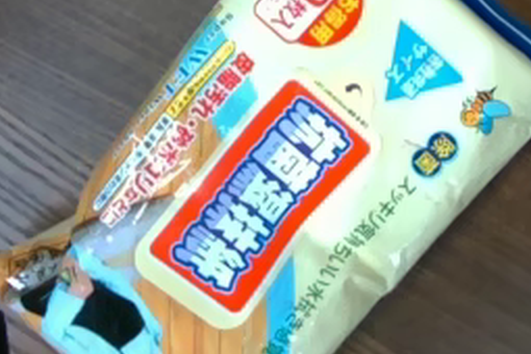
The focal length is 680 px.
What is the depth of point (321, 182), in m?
0.255
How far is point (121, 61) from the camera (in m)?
0.284
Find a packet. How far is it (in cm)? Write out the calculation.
Location: (357, 88)
Edges: (167, 70), (398, 280)
Size in pixels = √((398 − 167)² + (280 − 70)²) = 312 px
Actual size ≈ 12.1 cm
Distance from the camera = focal length × actual size / size in pixels = 680 × 12.1 / 312 = 26.4 cm
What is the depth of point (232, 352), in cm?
25.2
